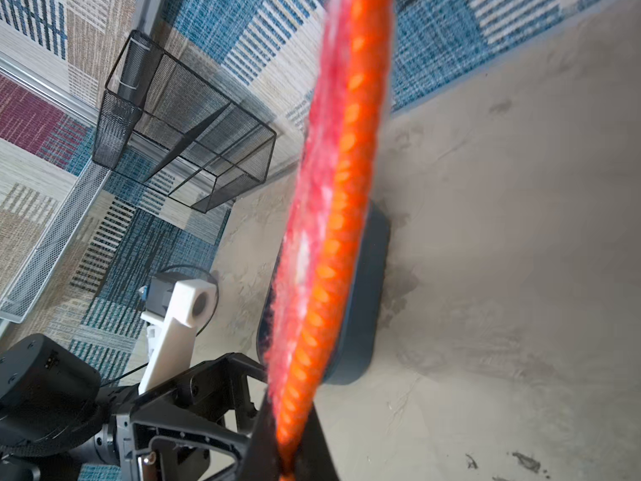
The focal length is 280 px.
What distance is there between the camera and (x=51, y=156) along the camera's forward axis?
63.6 cm

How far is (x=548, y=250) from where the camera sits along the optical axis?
0.890 feet

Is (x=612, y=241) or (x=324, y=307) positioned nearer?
(x=324, y=307)

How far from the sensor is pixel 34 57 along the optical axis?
565 millimetres

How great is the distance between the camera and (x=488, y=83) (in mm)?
386

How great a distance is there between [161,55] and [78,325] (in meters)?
0.635

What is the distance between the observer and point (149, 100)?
63.0 centimetres

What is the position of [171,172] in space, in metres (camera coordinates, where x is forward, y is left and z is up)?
(0.851, 0.477, 0.202)

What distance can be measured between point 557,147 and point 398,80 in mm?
259

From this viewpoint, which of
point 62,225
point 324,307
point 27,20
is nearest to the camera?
point 324,307

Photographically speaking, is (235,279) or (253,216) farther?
(253,216)

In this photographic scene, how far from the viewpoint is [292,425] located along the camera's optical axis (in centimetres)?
7.0

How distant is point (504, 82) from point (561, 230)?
0.646 feet

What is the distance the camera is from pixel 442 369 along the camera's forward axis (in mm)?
289

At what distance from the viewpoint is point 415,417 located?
0.289 metres

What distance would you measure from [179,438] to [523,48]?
51.2cm

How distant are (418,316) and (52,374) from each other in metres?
0.335

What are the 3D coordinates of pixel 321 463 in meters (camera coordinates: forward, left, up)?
(0.063, 0.000, -0.045)

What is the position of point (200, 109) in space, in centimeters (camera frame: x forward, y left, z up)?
(62.5, 28.2, 28.3)

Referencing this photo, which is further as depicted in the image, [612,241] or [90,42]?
[90,42]

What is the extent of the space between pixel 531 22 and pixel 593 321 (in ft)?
1.113

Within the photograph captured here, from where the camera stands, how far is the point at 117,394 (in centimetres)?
22.7

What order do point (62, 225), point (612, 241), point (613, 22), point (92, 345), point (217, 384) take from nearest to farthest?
point (217, 384), point (612, 241), point (613, 22), point (62, 225), point (92, 345)
